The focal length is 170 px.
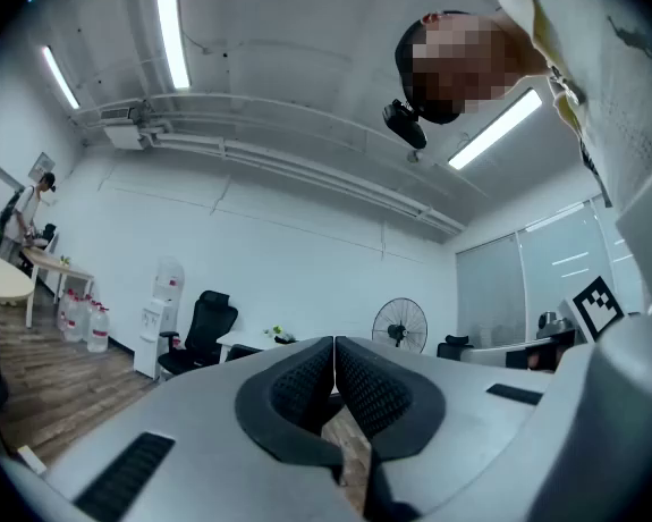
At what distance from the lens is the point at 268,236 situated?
232.1 cm

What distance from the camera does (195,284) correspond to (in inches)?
75.11

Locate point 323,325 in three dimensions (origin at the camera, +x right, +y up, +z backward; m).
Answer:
(-0.033, -0.843, -2.203)

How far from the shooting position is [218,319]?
178.2 cm

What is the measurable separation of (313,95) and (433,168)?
2.474 metres

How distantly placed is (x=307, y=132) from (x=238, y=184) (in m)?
1.314

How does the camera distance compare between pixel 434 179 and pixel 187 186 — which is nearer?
pixel 187 186

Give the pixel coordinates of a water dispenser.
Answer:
(160, 308)

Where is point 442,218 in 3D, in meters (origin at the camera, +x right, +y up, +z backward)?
(1.991, 0.717, -2.551)

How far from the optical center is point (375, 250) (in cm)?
272.3

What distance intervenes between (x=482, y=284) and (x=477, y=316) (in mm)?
528

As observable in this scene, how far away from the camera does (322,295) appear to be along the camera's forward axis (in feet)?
7.549

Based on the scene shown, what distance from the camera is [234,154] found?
6.478 ft

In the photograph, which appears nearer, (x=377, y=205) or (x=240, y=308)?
(x=240, y=308)

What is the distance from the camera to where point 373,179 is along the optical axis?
2954mm

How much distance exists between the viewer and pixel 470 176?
2515 millimetres

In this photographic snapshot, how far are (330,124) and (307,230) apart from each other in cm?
181.6

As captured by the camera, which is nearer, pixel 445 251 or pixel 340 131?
pixel 340 131
